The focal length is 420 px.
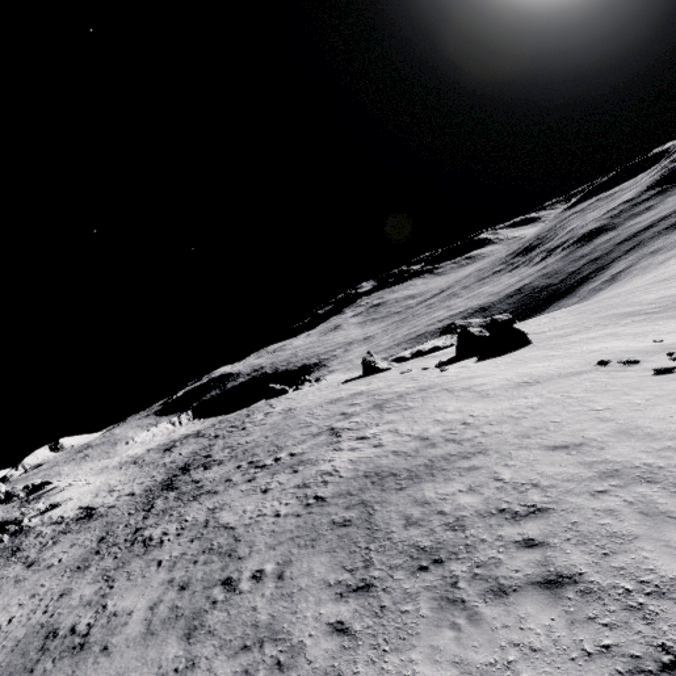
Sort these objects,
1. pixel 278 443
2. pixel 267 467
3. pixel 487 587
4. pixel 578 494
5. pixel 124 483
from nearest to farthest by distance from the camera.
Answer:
pixel 487 587 → pixel 578 494 → pixel 267 467 → pixel 278 443 → pixel 124 483

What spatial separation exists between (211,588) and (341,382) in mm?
32868

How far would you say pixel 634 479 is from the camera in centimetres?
885

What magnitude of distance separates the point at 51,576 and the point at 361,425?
17.7 m

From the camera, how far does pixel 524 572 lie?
7.73 m

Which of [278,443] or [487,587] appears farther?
[278,443]

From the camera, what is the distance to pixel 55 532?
34.6 m

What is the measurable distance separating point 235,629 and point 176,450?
131 ft

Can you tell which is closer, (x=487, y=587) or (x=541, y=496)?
(x=487, y=587)

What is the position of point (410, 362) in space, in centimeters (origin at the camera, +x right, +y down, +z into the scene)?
(817, 277, 4662)

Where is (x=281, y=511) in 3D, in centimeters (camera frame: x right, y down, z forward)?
(-201, 636, 1611)

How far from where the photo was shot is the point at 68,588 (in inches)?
790

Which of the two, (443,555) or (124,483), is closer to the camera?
(443,555)

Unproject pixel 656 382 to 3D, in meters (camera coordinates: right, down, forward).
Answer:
(11.09, 1.56, 14.11)

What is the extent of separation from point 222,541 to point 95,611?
15.6ft

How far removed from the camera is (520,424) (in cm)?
1419

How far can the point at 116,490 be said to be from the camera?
136ft

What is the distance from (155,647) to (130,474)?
1544 inches

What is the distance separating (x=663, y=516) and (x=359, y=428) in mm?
15491

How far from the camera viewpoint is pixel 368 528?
470 inches

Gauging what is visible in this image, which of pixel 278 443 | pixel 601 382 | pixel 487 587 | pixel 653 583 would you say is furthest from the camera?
pixel 278 443

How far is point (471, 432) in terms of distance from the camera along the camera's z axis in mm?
15181

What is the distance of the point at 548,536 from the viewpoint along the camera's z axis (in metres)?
8.34
